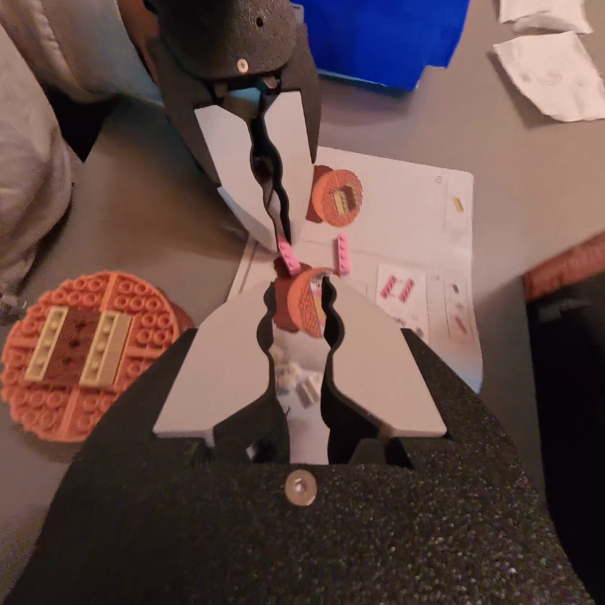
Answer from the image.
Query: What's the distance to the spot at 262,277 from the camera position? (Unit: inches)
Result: Approx. 8 inches
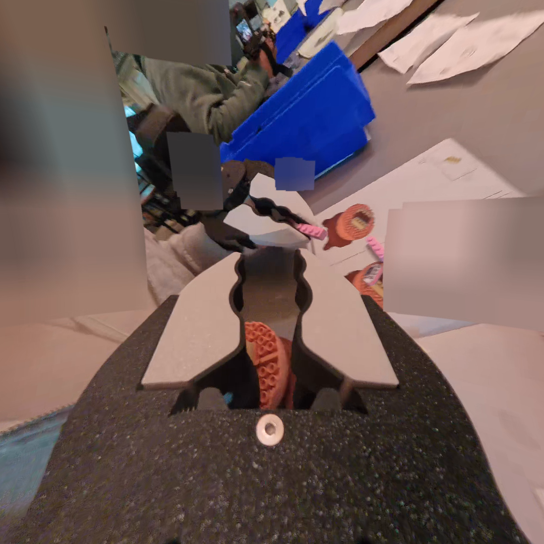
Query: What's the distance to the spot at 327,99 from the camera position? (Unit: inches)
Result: Approx. 11 inches
